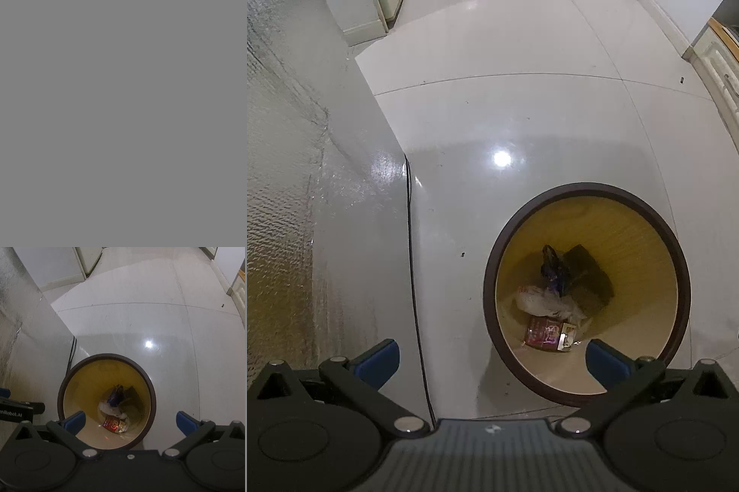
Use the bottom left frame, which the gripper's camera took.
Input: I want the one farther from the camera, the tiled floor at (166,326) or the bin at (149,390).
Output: Looks like the tiled floor.
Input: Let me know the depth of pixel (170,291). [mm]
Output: Estimated at 753 mm.
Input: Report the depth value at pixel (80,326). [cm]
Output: That's 74.7 cm.
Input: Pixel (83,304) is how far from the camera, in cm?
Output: I'd say 80.6 cm.
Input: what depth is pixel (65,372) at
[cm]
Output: 62.4 cm.
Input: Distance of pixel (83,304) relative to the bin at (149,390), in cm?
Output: Around 73.7 cm, point to point.
